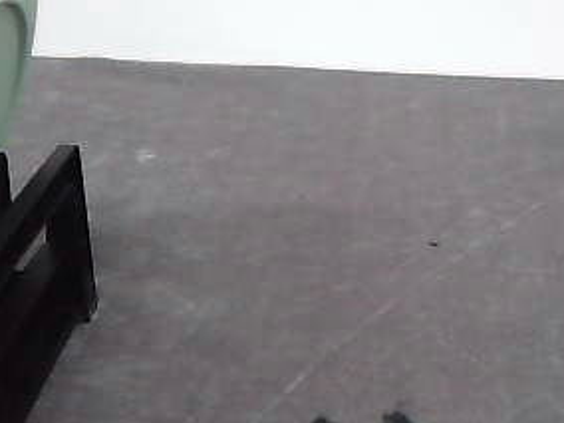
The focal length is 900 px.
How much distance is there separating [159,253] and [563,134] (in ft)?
0.981

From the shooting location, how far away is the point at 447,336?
380 millimetres

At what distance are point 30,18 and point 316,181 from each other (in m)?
0.214

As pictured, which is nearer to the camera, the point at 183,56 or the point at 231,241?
the point at 231,241

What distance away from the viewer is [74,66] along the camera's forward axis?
0.698m

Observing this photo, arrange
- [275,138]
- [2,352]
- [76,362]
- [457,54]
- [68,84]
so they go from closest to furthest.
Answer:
1. [2,352]
2. [76,362]
3. [275,138]
4. [68,84]
5. [457,54]

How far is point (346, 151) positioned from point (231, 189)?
0.290 ft

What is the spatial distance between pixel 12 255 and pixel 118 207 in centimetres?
18.5

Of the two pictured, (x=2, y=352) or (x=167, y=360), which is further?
(x=167, y=360)

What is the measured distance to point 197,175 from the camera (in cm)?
52.7

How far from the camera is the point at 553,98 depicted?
0.655 meters

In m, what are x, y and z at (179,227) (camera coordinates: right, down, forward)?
(-0.052, 0.008, 0.468)

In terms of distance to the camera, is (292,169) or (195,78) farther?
(195,78)

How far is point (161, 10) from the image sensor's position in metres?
0.713

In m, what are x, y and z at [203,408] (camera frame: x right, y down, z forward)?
(-0.029, 0.074, 0.339)

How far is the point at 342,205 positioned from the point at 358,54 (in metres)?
0.252

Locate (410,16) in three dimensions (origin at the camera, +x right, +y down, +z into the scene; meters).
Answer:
(0.100, -0.152, 0.696)

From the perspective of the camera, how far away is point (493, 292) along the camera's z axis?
412 mm

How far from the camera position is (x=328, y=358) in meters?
0.367

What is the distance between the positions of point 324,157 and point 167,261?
14.9 cm

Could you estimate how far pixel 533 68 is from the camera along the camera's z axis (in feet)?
2.306

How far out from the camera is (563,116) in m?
0.621

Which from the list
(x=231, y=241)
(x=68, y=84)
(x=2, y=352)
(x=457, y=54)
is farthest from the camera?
(x=457, y=54)
